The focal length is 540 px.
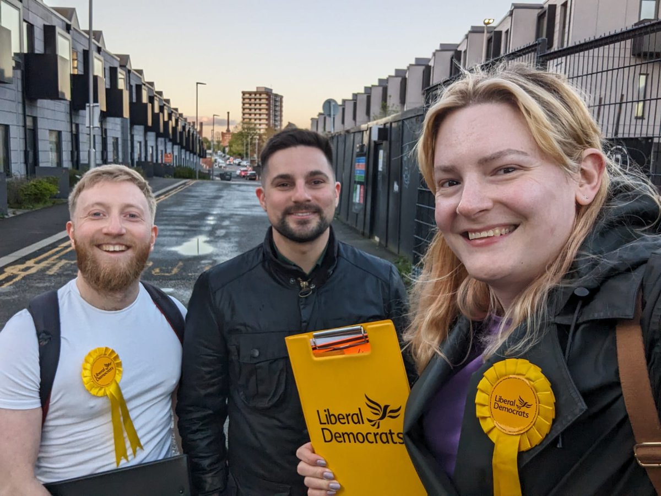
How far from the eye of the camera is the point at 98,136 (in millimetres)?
33250

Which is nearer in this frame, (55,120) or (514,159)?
(514,159)

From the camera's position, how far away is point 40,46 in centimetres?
2391

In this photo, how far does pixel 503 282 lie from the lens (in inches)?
55.1

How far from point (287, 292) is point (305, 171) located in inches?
22.6

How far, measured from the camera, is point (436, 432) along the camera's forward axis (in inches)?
61.9

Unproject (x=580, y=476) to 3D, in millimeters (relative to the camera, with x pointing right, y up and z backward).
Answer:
(532, -486, -1149)

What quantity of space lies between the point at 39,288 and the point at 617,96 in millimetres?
8038

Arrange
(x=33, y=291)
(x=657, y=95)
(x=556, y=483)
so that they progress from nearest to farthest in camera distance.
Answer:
(x=556, y=483) < (x=657, y=95) < (x=33, y=291)

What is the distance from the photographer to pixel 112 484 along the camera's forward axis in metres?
1.93

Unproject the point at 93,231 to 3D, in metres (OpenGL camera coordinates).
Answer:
(-0.96, 0.07, -2.19)

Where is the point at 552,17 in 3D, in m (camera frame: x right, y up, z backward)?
(9.02, 9.36, -21.91)

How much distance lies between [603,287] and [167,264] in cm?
982

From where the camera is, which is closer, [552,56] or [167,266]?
[552,56]

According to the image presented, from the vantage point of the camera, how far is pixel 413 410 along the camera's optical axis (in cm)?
154

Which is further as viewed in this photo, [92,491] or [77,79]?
[77,79]

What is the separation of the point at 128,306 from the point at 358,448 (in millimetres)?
1100

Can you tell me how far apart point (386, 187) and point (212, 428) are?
984 cm

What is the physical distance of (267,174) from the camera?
2.56 m

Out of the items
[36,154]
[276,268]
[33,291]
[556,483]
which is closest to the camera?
[556,483]

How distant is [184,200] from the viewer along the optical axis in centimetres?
2395

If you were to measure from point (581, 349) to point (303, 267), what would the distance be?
1422mm

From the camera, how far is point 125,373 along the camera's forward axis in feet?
6.77
